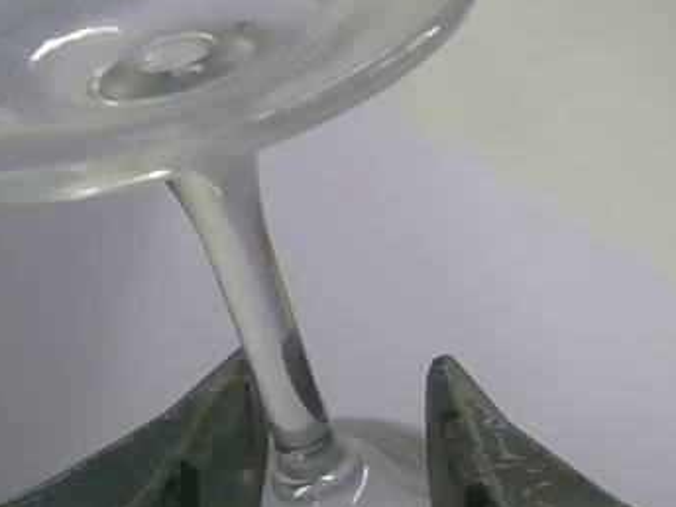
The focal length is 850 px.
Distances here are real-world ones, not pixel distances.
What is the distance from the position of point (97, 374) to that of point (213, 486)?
2.736 ft

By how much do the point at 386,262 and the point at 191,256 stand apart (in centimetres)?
20.9

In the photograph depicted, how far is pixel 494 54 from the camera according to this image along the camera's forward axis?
40.44 inches

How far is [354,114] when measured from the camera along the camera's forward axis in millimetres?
959

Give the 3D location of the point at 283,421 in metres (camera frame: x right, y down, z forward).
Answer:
(-0.008, 0.026, 0.131)

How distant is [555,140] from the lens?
3.306 ft

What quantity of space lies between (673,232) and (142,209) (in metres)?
0.611

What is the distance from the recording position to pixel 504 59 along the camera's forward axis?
102.6cm

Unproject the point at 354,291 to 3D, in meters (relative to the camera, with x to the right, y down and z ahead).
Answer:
(0.019, 0.041, 0.912)

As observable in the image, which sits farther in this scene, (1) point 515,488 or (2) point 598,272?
(2) point 598,272

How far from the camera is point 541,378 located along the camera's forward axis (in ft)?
2.883

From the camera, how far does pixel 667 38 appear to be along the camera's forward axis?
1027 mm

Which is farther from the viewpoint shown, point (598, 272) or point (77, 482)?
point (598, 272)

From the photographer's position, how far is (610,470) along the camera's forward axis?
848mm

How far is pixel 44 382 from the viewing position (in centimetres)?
90.6

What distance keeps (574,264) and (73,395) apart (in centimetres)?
55.1

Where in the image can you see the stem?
[246,287]
